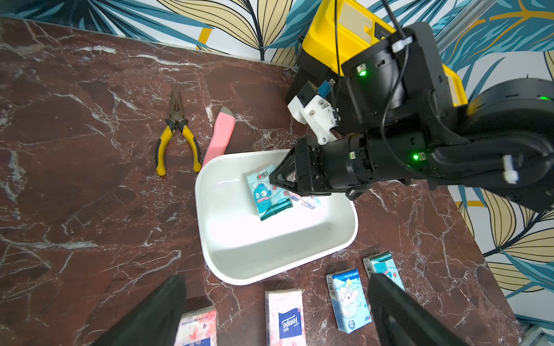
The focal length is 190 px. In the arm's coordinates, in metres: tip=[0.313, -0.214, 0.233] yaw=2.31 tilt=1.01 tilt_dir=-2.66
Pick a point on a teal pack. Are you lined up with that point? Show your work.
Teal pack: pixel (268, 197)
Going straight down, the gripper lands at: (225, 282)
Gap right in the image ~ 0.059 m
Gap up in the image ~ 0.114 m
Image right, in the arm's axes = (cos(yaw), sin(yaw)) = (cos(2.31), sin(2.31)) = (-0.674, 0.739)
Image up, in the arm's axes = (-sin(yaw), cos(yaw)) = (-0.739, -0.674)
Move = gap right * image right + gap up * image up = 0.059 * (-0.674, 0.739) + 0.114 * (-0.739, -0.674) = (-0.124, -0.033) m
Target = tip + move = (0.313, -0.214) + (-0.124, -0.033) = (0.189, -0.247) m
Length of the move = sqrt((-0.124)**2 + (-0.033)**2) = 0.128 m
Lined up (within 0.02 m)? 0.128 >= 0.02, so no
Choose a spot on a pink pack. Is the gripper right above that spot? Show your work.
Pink pack: pixel (309, 205)
Going straight down, the gripper lands at: (225, 282)
Gap right in the image ~ 0.144 m
Gap up in the image ~ 0.116 m
Image right, in the arm's axes = (cos(yaw), sin(yaw)) = (cos(2.31), sin(2.31)) = (-0.674, 0.739)
Image up, in the arm's axes = (-sin(yaw), cos(yaw)) = (-0.739, -0.674)
Move = gap right * image right + gap up * image up = 0.144 * (-0.674, 0.739) + 0.116 * (-0.739, -0.674) = (-0.183, 0.028) m
Target = tip + move = (0.313, -0.214) + (-0.183, 0.028) = (0.130, -0.186) m
Length of the move = sqrt((-0.183)**2 + 0.028**2) = 0.185 m
Lined up (within 0.02 m)? 0.185 >= 0.02, so no
